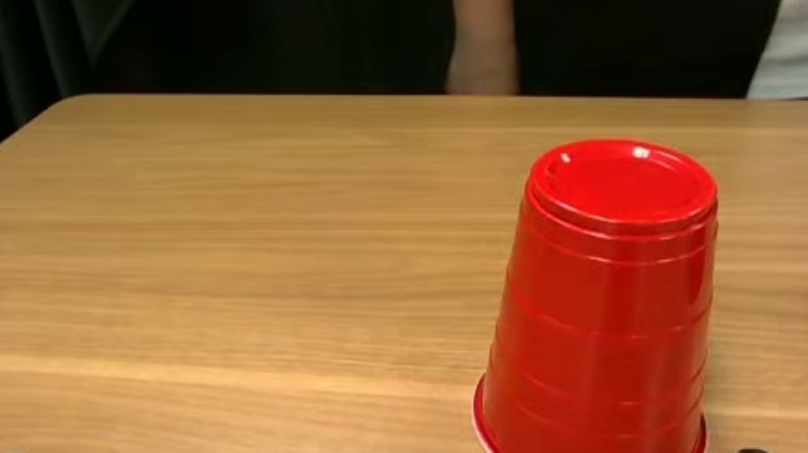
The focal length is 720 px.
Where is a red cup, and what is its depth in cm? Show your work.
Pixel: (591, 388)
Edges: (500, 318), (706, 327)
Size in pixels = sqrt((706 - 500)**2 + (327 - 318)**2) = 206 px
True size ~ 7.1 cm
Distance = focal length * true size / size in pixels = 720 * 7.1 / 206 = 24.8 cm
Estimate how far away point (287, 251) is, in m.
0.42
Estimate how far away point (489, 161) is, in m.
0.50
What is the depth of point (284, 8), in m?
0.64
